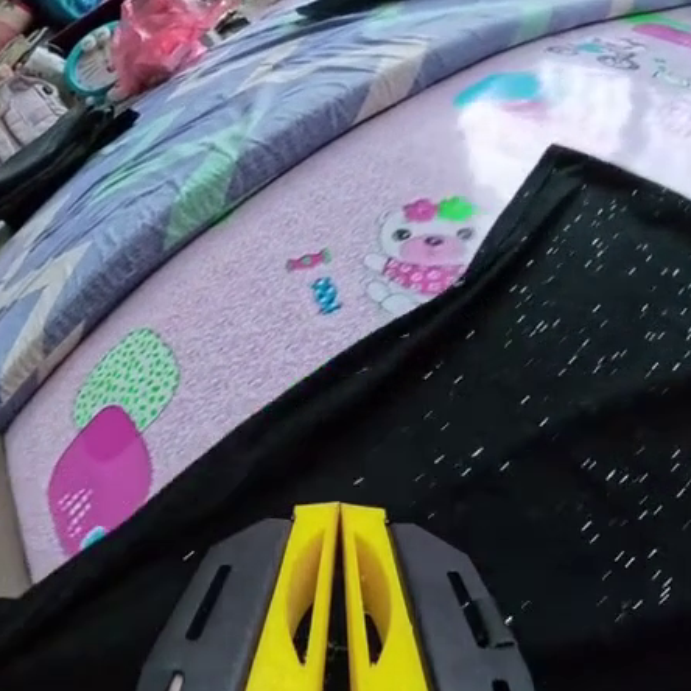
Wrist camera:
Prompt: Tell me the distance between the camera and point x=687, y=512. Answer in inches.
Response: about 6.4 inches

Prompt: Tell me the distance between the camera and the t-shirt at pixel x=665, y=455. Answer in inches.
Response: about 7.2 inches

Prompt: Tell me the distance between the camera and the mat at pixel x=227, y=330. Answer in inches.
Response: about 14.0 inches

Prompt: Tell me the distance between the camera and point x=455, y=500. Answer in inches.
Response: about 7.8 inches

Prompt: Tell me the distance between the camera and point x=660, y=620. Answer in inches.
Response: about 5.3 inches

